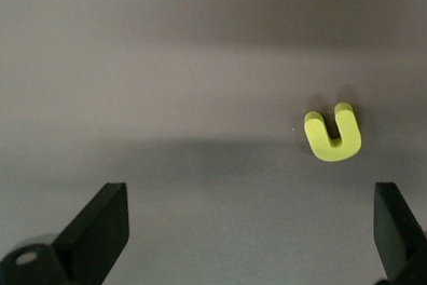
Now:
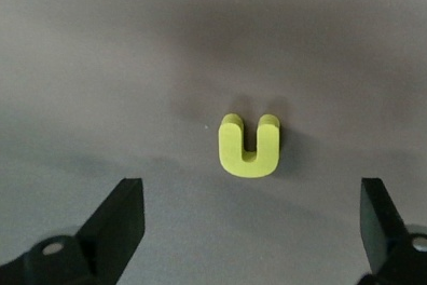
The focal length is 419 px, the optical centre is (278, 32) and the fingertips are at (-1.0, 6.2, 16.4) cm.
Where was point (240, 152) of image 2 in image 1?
[327, 141]
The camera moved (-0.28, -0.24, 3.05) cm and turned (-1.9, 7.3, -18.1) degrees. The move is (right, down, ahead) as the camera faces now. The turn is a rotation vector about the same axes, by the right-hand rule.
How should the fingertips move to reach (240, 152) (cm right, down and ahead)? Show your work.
Same point in image 1: (327, 141)
Lens distortion: small
With the camera's turn undone = (327, 141) rotated by (1.9, -7.3, 18.1) degrees = (240, 128)
Shift in y = 128 - 152 = -24 px
Pixels from centre = 128 - 32 = 96 px
Depth = (focal length * move down - pixels from centre * move ahead) / shift = (419 * (-0.24) - 96 * 3.05) / (-24) = (-100.56 - 292.8) / (-24) = -393.36 / (-24) = 16.4 cm
Right of the camera = (x - centre x) * depth / focal length = (240 - 278) * 16.4 / 419 = -1.5 cm
Down from the camera = (y - centre y) * depth / focal length = (152 - 32) * 16.4 / 419 = 4.7 cm
Offset = (right, down, depth) - fingertips = (-1.5, 4.7, 16.4) - (-1.0, 6.2, 16.4) = (-0.5, -1.5, 0.0) cm
Between the fingers? maybe
